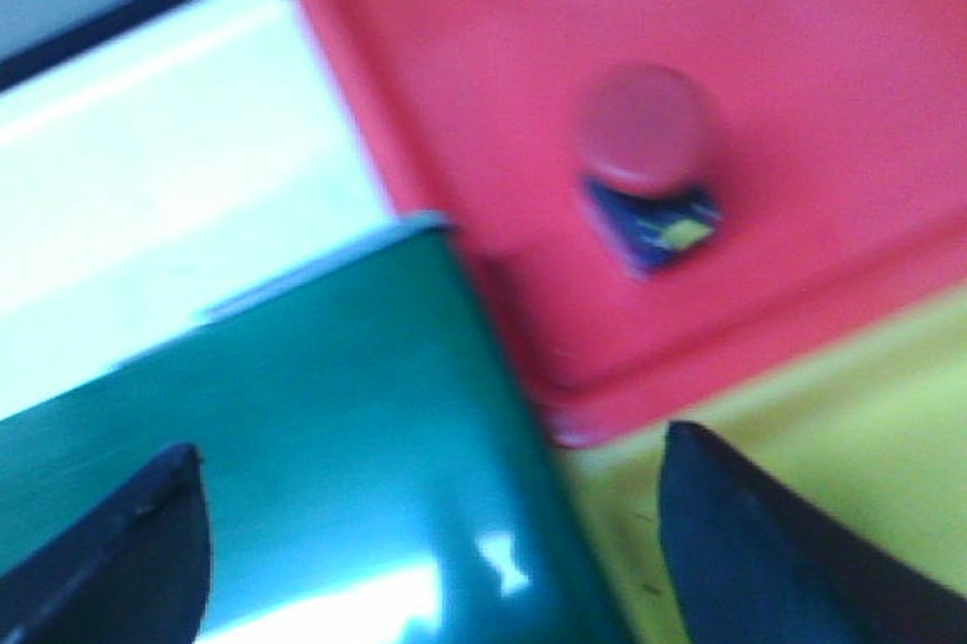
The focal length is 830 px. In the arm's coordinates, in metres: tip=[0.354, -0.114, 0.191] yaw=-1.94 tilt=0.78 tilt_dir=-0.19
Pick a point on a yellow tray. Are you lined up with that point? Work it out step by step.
Yellow tray: pixel (860, 424)
Going straight down, the gripper lands at: (515, 554)
Gap right in the image ≈ 0.104 m
Gap up in the image ≈ 0.040 m
Image right, in the arm's axes = (cos(yaw), sin(yaw)) = (cos(-1.94), sin(-1.94)) = (-0.361, -0.933)
Image up, in the arm's axes = (-sin(yaw), cos(yaw)) = (0.933, -0.361)
Move = gap right × image right + gap up × image up = 0.104 × (-0.361, -0.933) + 0.040 × (0.933, -0.361) = (0.000, -0.111) m
New position = tip + move = (0.354, -0.114) + (0.000, -0.111) = (0.354, -0.225) m
Length of the move = √(0.000² + (-0.111)²) = 0.111 m
Lined up (within 0.02 m)? 0.111 ≥ 0.02, so no
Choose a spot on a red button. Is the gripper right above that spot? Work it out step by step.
Red button: pixel (651, 131)
Going straight down, the gripper lands at: (515, 554)
Gap right in the image ≈ 0.045 m
Gap up in the image ≈ 0.106 m
Image right, in the arm's axes = (cos(yaw), sin(yaw)) = (cos(-1.94), sin(-1.94)) = (-0.361, -0.933)
Image up, in the arm's axes = (-sin(yaw), cos(yaw)) = (0.933, -0.361)
Move = gap right × image right + gap up × image up = 0.045 × (-0.361, -0.933) + 0.106 × (0.933, -0.361) = (0.083, -0.080) m
New position = tip + move = (0.354, -0.114) + (0.083, -0.080) = (0.437, -0.194) m
Length of the move = √(0.083² + (-0.080)²) = 0.115 m
Lined up (within 0.02 m)? 0.115 ≥ 0.02, so no
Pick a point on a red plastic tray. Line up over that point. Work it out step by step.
Red plastic tray: pixel (471, 9)
Going straight down, the gripper lands at: (515, 554)
Gap right in the image ≈ -0.011 m
Gap up in the image ≈ 0.216 m
Image right, in the arm's axes = (cos(yaw), sin(yaw)) = (cos(-1.94), sin(-1.94)) = (-0.361, -0.933)
Image up, in the arm's axes = (-sin(yaw), cos(yaw)) = (0.933, -0.361)
Move = gap right × image right + gap up × image up = -0.011 × (-0.361, -0.933) + 0.216 × (0.933, -0.361) = (0.205, -0.068) m
New position = tip + move = (0.354, -0.114) + (0.205, -0.068) = (0.559, -0.182) m
Length of the move = √(0.205² + (-0.068)²) = 0.216 m
Already lined up (within 0.02 m)? 0.216 ≥ 0.02, so no
